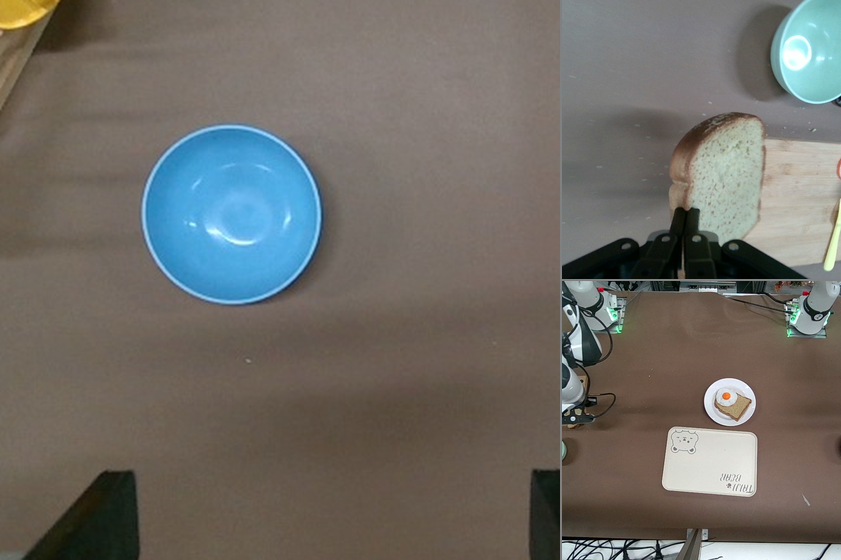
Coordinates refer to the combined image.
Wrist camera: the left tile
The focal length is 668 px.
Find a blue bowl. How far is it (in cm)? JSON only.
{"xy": [232, 214], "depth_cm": 53.6}
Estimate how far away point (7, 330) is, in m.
0.554
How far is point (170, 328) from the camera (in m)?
0.554
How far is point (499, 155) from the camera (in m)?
0.546
